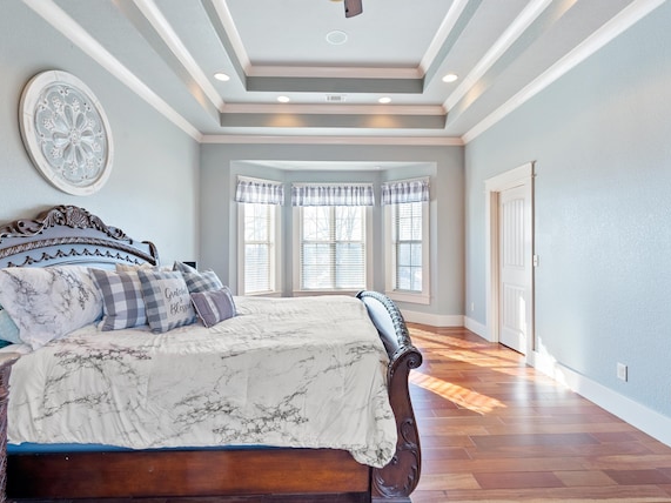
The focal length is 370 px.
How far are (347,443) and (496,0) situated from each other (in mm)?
3097

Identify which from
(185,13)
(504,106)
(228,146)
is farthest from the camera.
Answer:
(228,146)

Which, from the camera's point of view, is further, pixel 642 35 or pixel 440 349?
pixel 440 349

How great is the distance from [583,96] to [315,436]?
3.21 m

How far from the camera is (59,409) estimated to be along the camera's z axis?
1.60 metres

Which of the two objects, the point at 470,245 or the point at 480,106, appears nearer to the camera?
the point at 480,106

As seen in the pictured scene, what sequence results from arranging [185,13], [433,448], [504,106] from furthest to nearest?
1. [504,106]
2. [185,13]
3. [433,448]

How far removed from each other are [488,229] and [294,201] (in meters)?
2.91

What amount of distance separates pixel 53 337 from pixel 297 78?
3484 mm

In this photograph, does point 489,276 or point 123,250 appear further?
point 489,276

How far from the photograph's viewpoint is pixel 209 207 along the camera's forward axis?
5105 millimetres

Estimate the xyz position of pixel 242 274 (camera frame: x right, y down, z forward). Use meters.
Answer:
(-1.35, 0.33, 5.33)

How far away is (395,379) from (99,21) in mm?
3000

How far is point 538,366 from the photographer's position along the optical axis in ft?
11.7

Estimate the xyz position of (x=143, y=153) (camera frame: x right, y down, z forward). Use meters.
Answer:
(-1.87, -0.96, 3.57)

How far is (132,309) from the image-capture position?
2125 millimetres

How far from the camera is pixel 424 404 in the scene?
2.77 metres

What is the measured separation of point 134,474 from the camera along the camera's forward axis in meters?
1.65

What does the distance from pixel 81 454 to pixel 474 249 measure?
15.2 feet

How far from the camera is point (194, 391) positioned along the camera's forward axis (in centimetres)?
162

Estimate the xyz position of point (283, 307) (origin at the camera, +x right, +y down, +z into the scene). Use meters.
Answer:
(-0.39, 0.42, 2.76)

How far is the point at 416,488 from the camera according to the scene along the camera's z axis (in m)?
1.84

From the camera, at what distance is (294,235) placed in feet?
19.4
